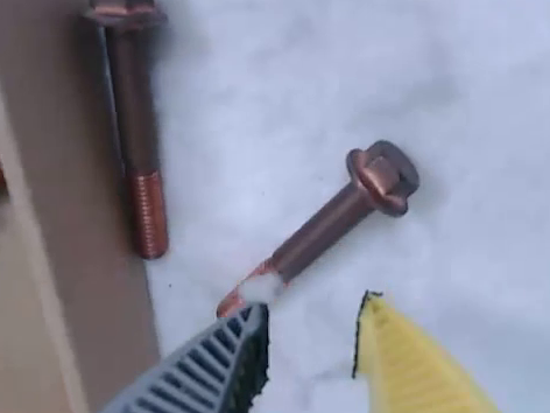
sensor-to-spot at pixel column 85, row 249 distance: 156 mm
sensor-to-spot at pixel column 512, row 412 distance: 169 mm
far object the spot at pixel column 355, row 253 vs the spot at pixel column 480, row 61: The spot at pixel column 355, row 253
the spot at pixel column 439, row 14 depth (from camera): 137 mm
the spot at pixel column 207, row 232 distance to camera: 174 mm
viewer distance to the spot at pixel column 192, row 46: 153 mm
